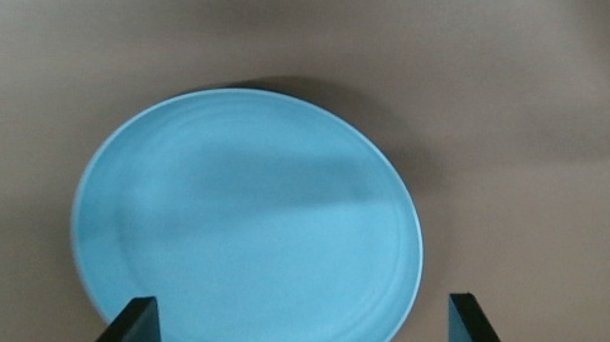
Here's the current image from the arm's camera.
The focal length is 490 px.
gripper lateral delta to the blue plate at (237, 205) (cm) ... left: 4.8
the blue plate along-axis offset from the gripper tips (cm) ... 13.1
